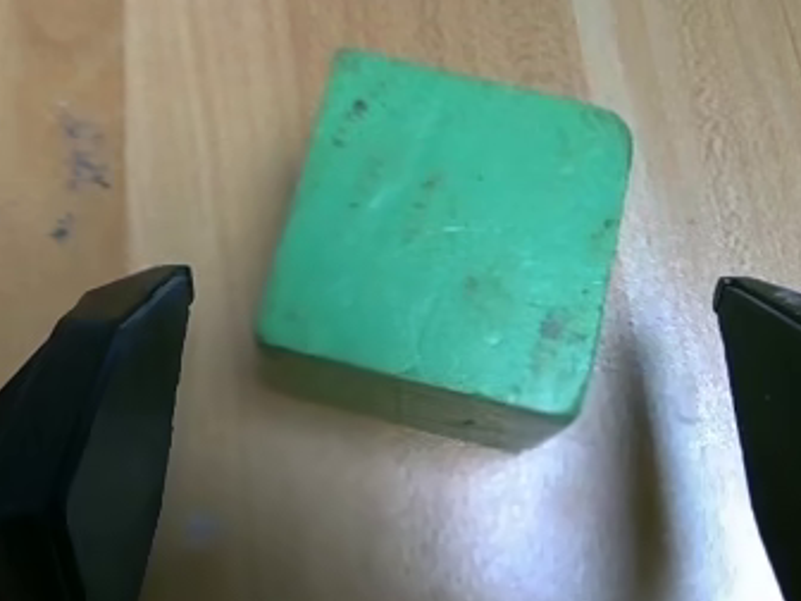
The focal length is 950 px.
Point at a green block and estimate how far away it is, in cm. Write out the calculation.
Location: (435, 292)
Endpoints: (291, 212), (604, 290)
Size in the image = sqrt((604 - 291)**2 + (290 - 212)**2) = 323 px
Physical size ~ 3.9 cm
Depth = focal length * physical size / size in the image = 950 * 3.9 / 323 = 11.5 cm
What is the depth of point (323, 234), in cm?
11.4
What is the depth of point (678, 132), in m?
0.160
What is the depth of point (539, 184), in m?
0.116
